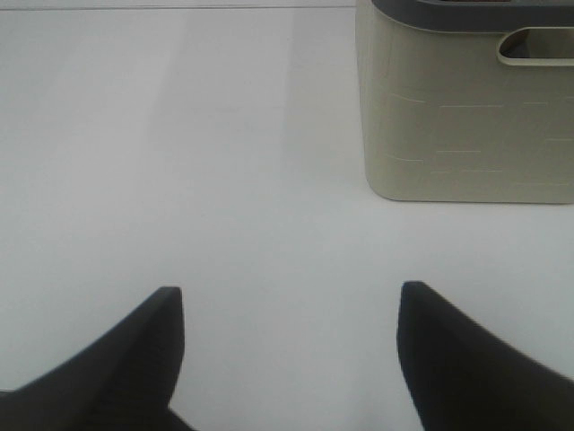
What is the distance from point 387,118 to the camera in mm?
348

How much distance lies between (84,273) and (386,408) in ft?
0.900

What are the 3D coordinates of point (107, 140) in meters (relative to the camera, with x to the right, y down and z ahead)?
(-0.203, -0.067, 0.509)

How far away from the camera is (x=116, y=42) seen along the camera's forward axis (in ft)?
2.079

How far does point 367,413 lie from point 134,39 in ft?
1.847

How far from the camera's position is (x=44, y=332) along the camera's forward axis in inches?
14.42

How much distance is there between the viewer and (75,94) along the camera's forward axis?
0.561 m

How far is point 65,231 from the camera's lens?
16.91 inches

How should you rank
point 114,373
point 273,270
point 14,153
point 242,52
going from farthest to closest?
point 242,52 → point 14,153 → point 273,270 → point 114,373

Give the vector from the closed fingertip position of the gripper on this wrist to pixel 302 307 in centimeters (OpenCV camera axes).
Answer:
(1.3, 5.8, 25.3)

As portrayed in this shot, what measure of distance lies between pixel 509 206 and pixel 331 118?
0.695 ft

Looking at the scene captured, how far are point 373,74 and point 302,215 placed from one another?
0.500ft

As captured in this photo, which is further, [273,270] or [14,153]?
[14,153]

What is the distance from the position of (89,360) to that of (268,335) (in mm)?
289

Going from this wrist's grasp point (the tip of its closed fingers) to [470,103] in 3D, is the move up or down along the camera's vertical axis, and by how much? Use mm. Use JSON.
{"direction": "up", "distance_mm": 99}

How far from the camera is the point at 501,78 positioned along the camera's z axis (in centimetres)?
29.8

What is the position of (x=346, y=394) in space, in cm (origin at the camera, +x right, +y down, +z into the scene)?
(4.3, 14.1, 32.8)

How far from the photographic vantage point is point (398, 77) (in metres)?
0.311

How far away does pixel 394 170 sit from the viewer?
38.9cm

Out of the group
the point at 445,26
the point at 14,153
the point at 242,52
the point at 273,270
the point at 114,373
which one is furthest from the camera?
the point at 242,52

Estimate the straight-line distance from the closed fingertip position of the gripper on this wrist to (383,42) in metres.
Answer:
0.237

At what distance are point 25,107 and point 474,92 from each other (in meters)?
0.506

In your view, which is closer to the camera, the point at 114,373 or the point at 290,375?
the point at 114,373

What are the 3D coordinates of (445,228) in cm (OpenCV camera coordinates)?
(14.5, 2.6, 41.4)

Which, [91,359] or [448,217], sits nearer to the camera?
[91,359]

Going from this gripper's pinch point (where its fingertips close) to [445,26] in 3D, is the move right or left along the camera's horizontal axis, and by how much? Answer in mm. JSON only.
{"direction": "right", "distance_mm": 93}

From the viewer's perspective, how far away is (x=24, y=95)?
56.2cm
